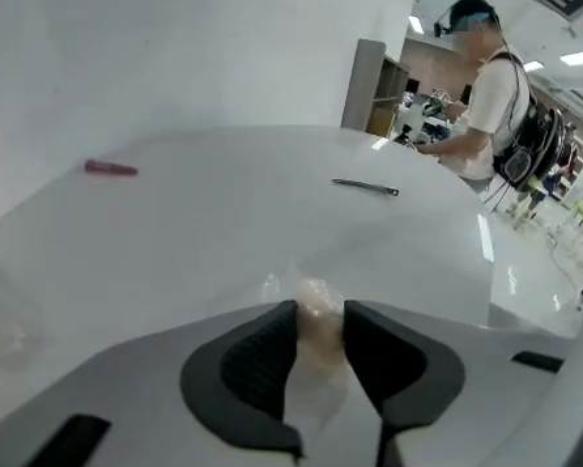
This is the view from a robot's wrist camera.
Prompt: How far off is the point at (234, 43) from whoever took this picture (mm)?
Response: Around 303 mm.

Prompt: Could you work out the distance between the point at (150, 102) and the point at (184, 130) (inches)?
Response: 3.5 in or so.

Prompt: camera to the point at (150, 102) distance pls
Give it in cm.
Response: Maybe 26.7 cm.

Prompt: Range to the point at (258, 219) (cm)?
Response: Depth: 19.2 cm.

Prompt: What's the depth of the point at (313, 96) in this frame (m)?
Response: Depth: 0.604 m.

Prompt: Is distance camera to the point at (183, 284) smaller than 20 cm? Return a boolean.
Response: true

